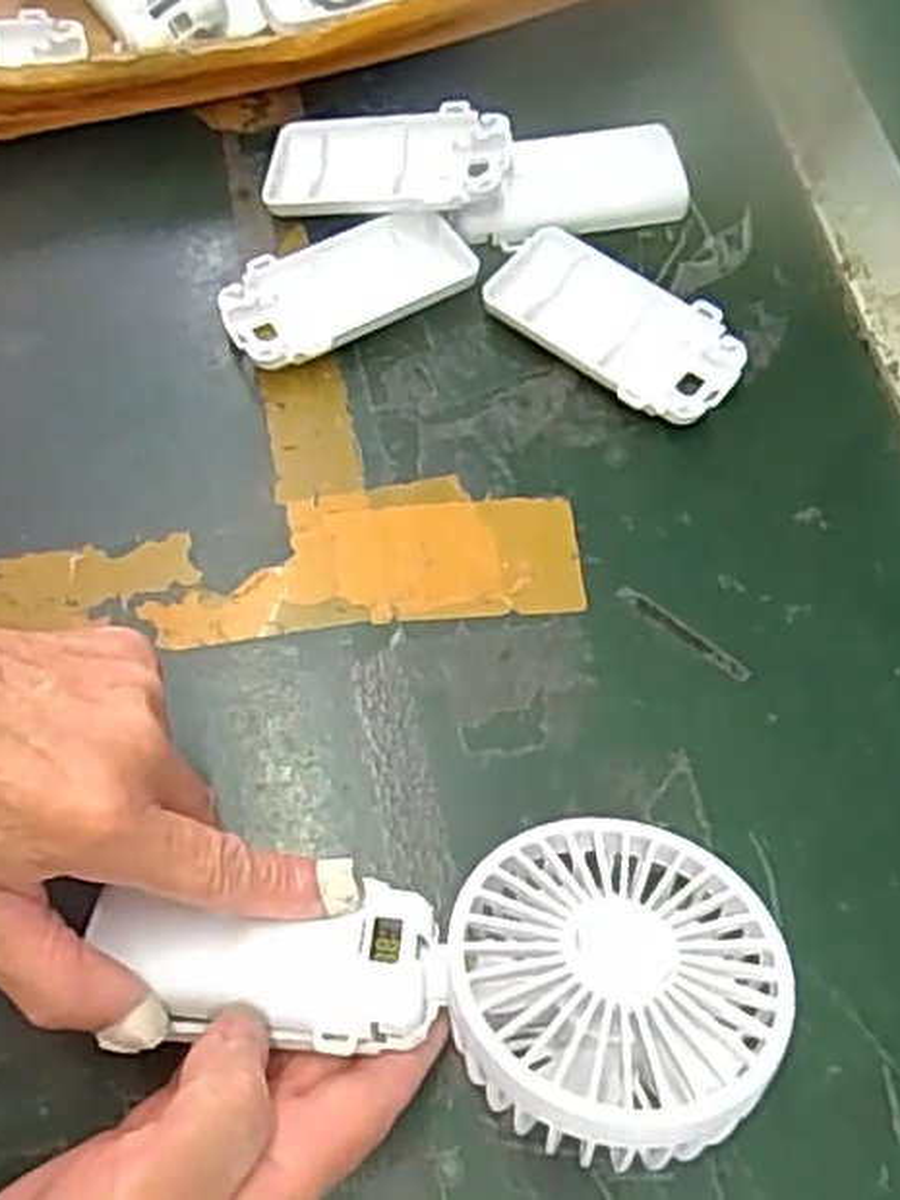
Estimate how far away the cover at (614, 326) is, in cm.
42.7
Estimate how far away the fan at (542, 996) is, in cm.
30.0
